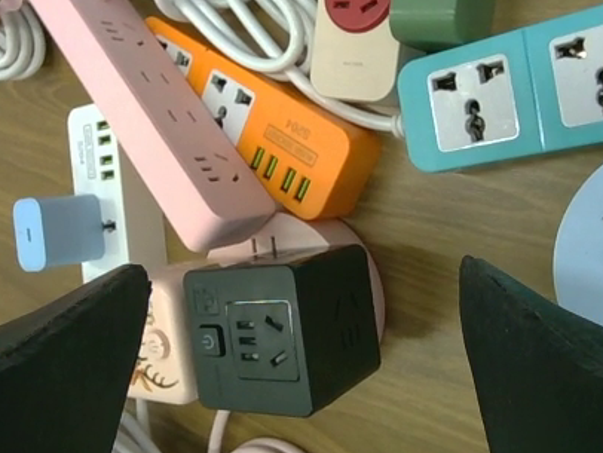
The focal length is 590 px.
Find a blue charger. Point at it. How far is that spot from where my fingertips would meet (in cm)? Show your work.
Where the fingertips would meet: pixel (301, 273), depth ≈ 14.9 cm
Blue charger: pixel (60, 230), depth ≈ 34.1 cm
Ahead = object depth − fingertip depth = 34.1 − 14.9 = 19.2 cm
Right of the fingertips ≈ -14.8 cm
Down from the fingertips ≈ 0.0 cm
Total distance = √(ahead² + right² + down²) = √(19.2² + (-14.8)² + 0.0²) = 24.2 cm
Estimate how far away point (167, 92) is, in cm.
29.5
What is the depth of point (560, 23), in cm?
21.3
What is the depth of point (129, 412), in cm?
39.8
